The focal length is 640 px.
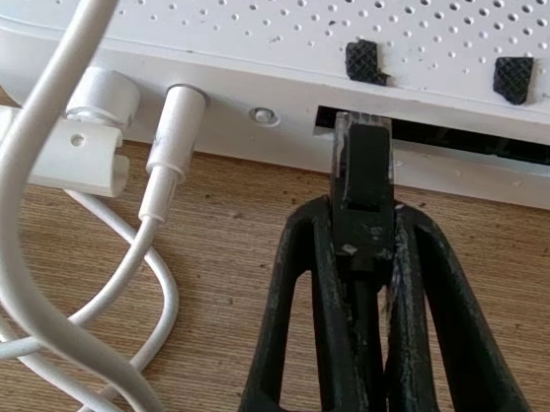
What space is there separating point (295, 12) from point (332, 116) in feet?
0.073

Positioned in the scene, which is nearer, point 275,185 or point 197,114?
point 197,114

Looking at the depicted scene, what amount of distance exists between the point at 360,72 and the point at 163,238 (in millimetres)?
59

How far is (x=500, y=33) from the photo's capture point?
13.0cm

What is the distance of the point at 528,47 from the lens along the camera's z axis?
129 mm

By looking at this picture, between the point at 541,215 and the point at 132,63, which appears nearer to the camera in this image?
the point at 132,63

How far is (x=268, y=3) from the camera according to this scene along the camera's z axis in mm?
130

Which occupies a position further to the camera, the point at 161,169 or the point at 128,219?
the point at 128,219

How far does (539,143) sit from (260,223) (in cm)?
6.4

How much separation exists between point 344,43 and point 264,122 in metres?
0.024

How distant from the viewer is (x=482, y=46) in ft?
0.422

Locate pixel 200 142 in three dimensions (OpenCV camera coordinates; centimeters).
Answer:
(-1.7, -1.4, 15.1)

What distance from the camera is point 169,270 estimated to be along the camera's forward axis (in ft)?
0.467

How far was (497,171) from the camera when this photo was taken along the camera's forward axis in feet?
0.462

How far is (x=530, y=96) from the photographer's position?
0.411ft

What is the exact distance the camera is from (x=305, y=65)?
0.125 m

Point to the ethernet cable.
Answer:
(358, 171)

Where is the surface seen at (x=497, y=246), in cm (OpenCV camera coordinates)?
(5.3, 1.0, 15.0)
